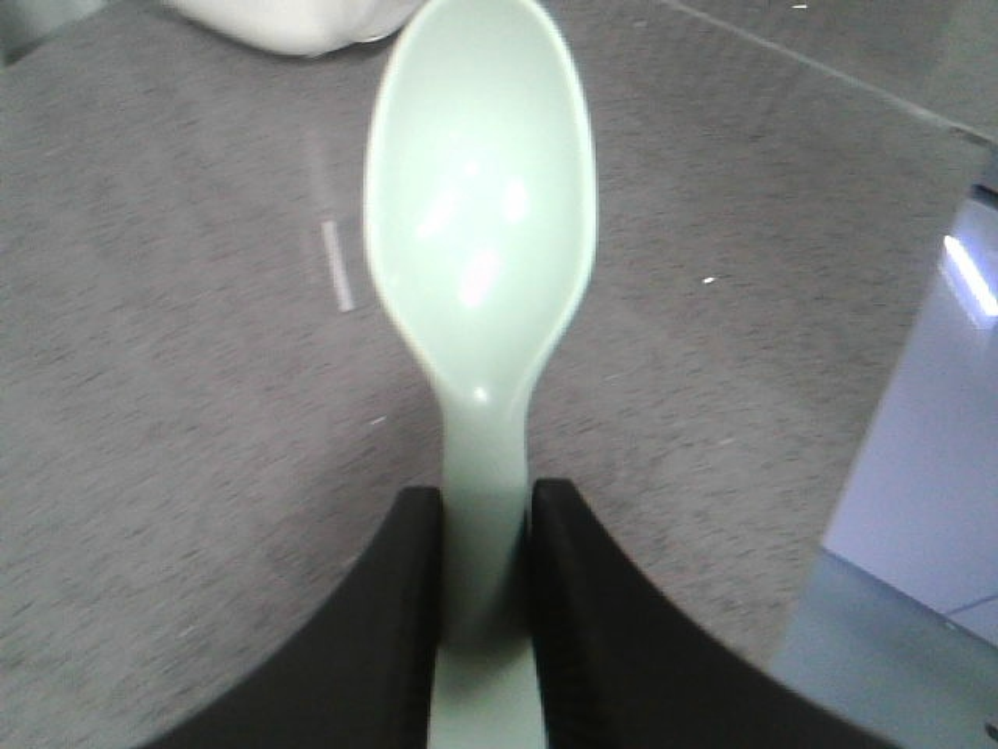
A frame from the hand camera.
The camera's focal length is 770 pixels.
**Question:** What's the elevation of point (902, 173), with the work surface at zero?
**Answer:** About 0.0 inches

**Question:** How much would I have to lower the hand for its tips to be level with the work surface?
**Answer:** About 11.1 inches

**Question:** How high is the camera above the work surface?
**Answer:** About 15.8 inches

